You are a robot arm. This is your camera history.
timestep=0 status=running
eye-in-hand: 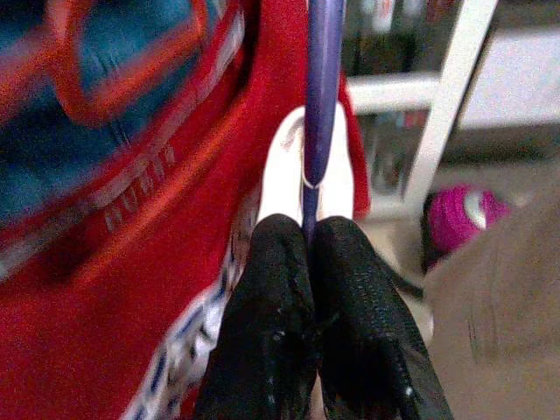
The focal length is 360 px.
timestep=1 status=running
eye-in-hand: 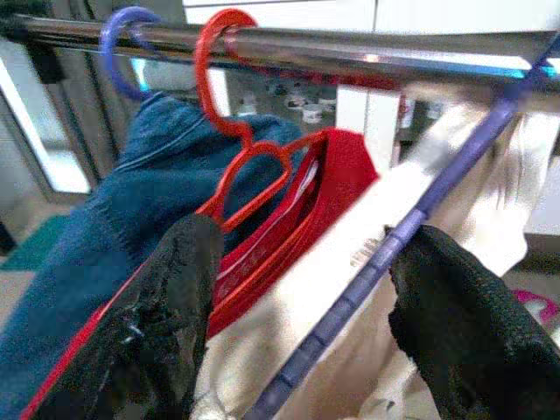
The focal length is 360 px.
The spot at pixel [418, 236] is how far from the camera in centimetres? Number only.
9
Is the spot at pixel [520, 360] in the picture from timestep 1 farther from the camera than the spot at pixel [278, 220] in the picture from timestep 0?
no
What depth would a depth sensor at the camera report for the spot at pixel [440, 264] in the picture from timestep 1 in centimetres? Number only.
8
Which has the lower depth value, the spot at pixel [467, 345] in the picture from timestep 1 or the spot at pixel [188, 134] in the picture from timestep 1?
spot at pixel [467, 345] in the picture from timestep 1
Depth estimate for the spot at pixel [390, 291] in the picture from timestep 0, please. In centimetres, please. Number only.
7
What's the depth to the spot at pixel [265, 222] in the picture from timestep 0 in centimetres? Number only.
9
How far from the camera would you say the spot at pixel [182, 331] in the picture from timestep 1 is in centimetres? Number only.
7
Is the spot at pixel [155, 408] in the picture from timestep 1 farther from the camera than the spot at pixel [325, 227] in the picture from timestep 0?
no
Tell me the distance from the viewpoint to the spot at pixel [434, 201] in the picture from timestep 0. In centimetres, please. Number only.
90
